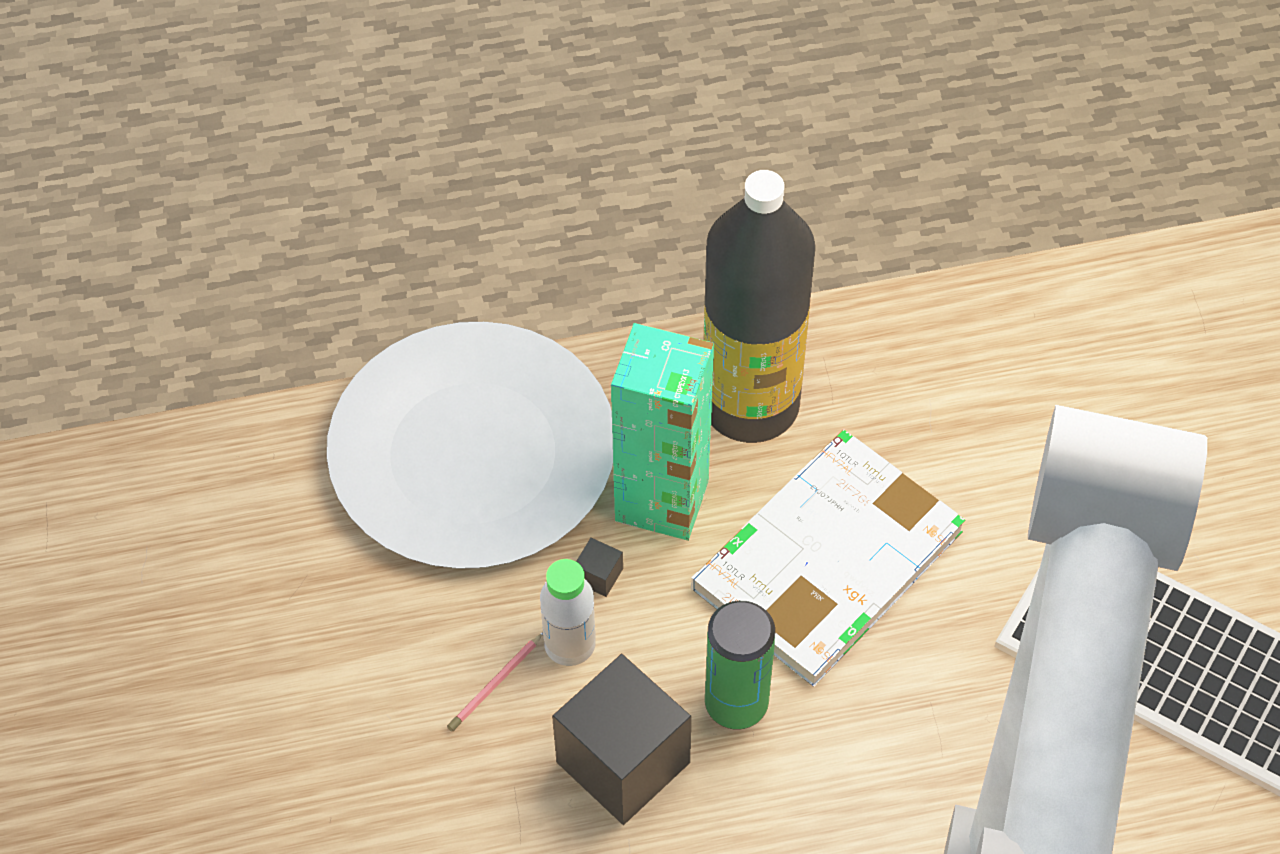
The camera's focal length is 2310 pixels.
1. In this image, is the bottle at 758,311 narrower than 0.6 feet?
Yes.
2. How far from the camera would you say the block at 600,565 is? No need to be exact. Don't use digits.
Six feet.
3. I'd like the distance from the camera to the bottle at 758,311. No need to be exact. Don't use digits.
Six feet.
